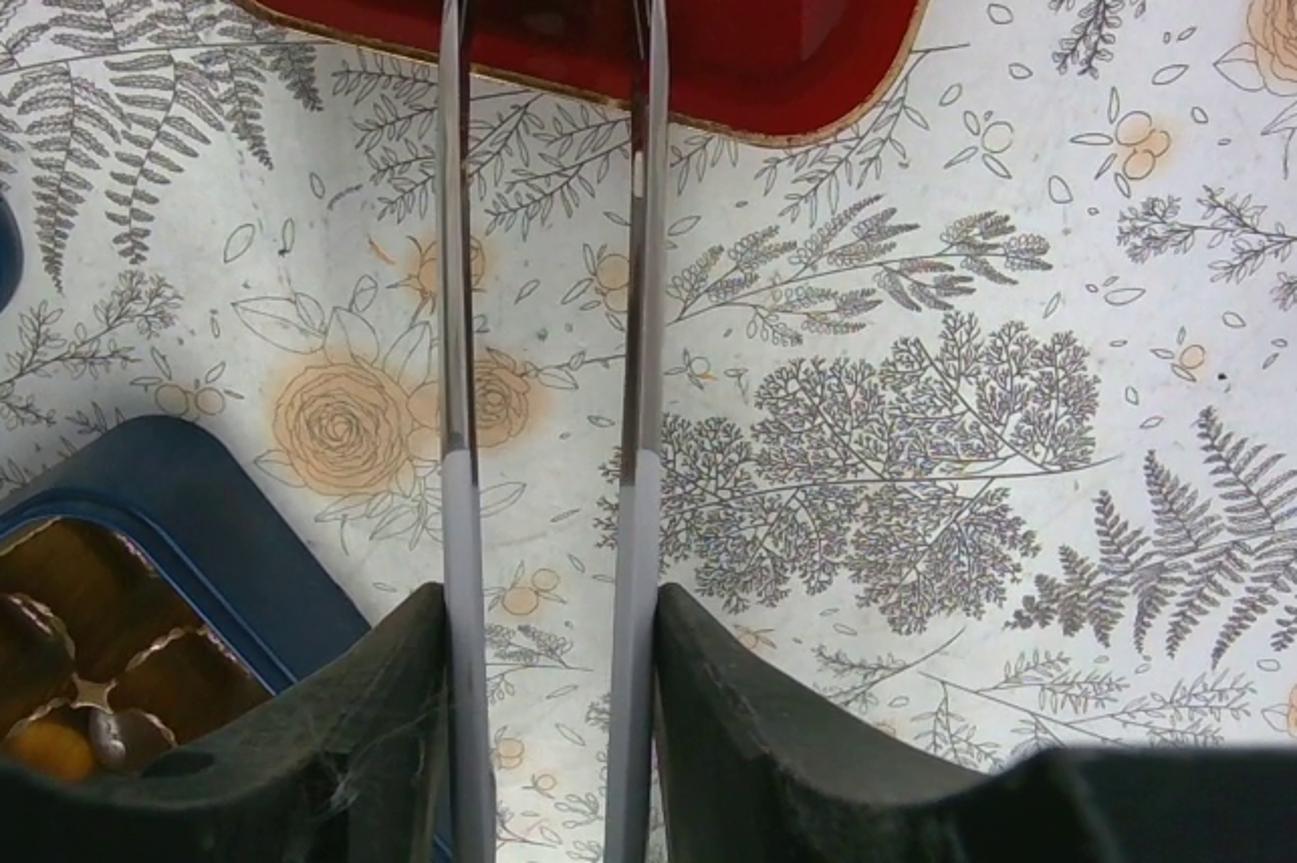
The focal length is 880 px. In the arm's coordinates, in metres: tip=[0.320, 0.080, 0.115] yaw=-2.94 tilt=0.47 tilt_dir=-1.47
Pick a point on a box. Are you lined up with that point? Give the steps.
Box: pixel (188, 478)
Spot straight below the gripper: (534, 403)
Offset right in the picture ≈ -0.092 m
Offset up in the picture ≈ -0.010 m
Picture right, in the arm's axes = (cos(yaw), sin(yaw)) = (cos(-2.94), sin(-2.94)) = (-0.980, -0.200)
Picture up, in the arm's axes = (-sin(yaw), cos(yaw)) = (0.200, -0.980)
Move = offset right · picture right + offset up · picture up = -0.092 · (-0.980, -0.200) + (-0.010) · (0.200, -0.980) = (0.088, 0.028) m
Target = tip + move = (0.320, 0.080) + (0.088, 0.028) = (0.408, 0.108) m
Distance to move = √(0.088² + 0.028²) = 0.092 m
Lined up (within 0.02 m)? 0.092 ≥ 0.02, so no
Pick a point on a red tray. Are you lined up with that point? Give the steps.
Red tray: pixel (781, 59)
Spot straight below the gripper: (534, 403)
Offset right in the picture ≈ 0.063 m
Offset up in the picture ≈ 0.089 m
Picture right, in the arm's axes = (cos(yaw), sin(yaw)) = (cos(-2.94), sin(-2.94)) = (-0.980, -0.200)
Picture up, in the arm's axes = (-sin(yaw), cos(yaw)) = (0.200, -0.980)
Move = offset right · picture right + offset up · picture up = 0.063 · (-0.980, -0.200) + 0.089 · (0.200, -0.980) = (-0.044, -0.100) m
Target = tip + move = (0.320, 0.080) + (-0.044, -0.100) = (0.276, -0.020) m
Distance to move = √((-0.044)² + (-0.100)²) = 0.109 m
Lined up (within 0.02 m)? 0.109 ≥ 0.02, so no
